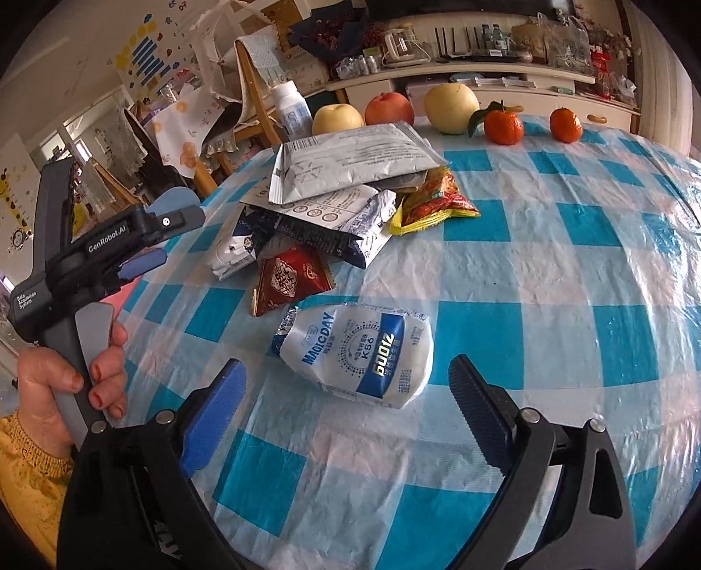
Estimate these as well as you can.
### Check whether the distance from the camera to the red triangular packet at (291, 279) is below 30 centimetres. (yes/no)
yes

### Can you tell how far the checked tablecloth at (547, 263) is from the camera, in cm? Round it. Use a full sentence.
The range from the camera to the checked tablecloth at (547, 263) is 15 centimetres.

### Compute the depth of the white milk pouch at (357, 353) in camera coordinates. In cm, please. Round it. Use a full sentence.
The depth of the white milk pouch at (357, 353) is 14 centimetres.

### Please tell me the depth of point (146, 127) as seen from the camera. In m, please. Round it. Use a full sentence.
Point (146, 127) is at a depth of 0.93 metres.

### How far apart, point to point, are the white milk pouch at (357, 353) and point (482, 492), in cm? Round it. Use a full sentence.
The distance separating the white milk pouch at (357, 353) and point (482, 492) is roughly 10 centimetres.

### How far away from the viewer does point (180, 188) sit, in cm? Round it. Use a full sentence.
Seen from the camera, point (180, 188) lies at a depth of 69 centimetres.

